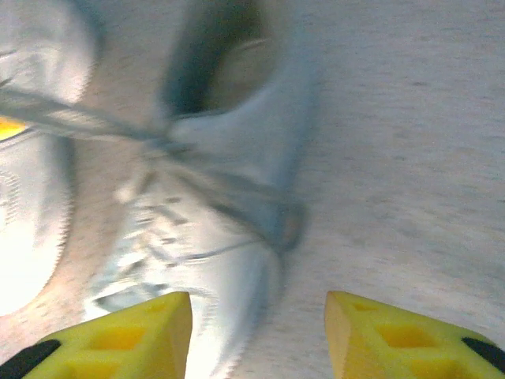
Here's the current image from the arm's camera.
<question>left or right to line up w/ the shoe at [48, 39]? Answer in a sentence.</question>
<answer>Aligning the TCP with the shoe at [48, 39] requires a shift to the left.</answer>
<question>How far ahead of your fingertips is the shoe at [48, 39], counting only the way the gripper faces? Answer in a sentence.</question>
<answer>For the fingertips to be even with the shoe at [48, 39], the arm must advance 199 millimeters.</answer>
